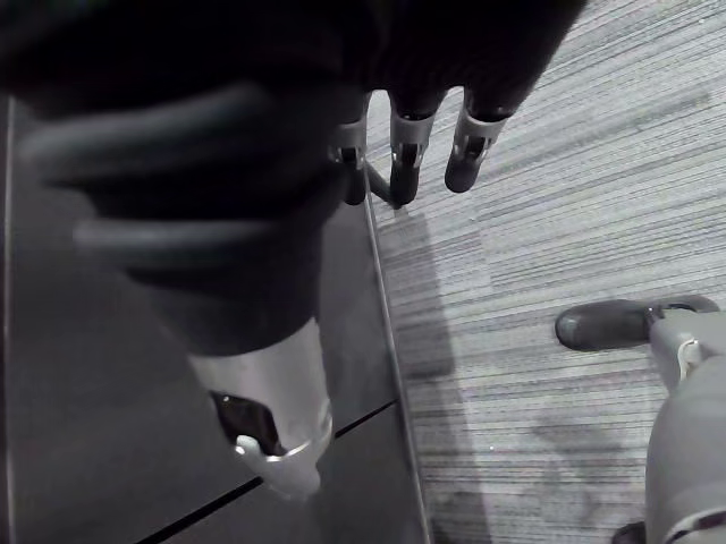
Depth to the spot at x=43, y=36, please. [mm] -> It's about 35 mm away.
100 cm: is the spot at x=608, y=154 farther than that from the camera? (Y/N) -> N
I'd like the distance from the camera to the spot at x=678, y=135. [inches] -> I'd estimate 19.1 in.
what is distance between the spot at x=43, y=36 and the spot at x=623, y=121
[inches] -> Roughly 27.5 in in a straight line.
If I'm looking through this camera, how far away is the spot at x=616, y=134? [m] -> Somewhere near 0.524 m.
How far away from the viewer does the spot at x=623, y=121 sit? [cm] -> It's roughly 52.2 cm from the lens.
